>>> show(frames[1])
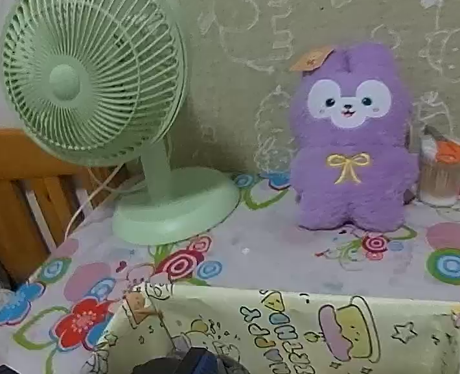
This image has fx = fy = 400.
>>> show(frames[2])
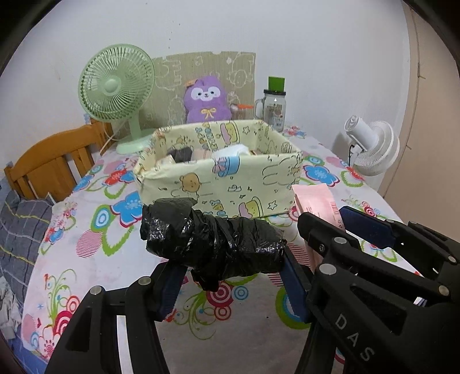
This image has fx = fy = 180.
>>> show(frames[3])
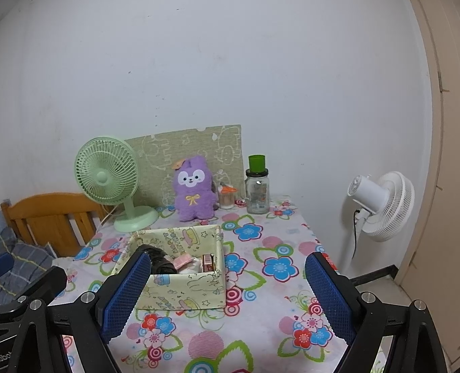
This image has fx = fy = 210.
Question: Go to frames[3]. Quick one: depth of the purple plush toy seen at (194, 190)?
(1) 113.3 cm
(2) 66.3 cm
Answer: 2

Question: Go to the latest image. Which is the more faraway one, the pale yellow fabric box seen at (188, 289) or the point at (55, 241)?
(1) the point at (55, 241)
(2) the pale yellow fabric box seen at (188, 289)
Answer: 1

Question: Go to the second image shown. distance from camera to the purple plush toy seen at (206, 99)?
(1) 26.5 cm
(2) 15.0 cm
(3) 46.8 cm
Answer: 3

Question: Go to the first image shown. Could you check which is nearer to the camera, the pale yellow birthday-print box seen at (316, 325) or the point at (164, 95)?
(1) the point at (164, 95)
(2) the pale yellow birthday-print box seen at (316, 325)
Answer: 2

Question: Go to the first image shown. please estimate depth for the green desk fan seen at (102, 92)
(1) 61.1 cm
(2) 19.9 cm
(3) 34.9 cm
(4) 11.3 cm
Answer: 3

